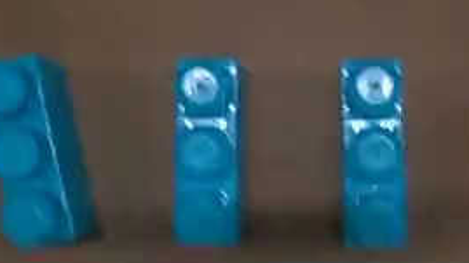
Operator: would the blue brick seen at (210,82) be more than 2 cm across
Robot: yes
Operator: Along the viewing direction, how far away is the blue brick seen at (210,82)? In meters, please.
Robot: around 0.332 m
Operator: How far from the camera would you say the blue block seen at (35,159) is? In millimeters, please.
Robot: around 321 mm
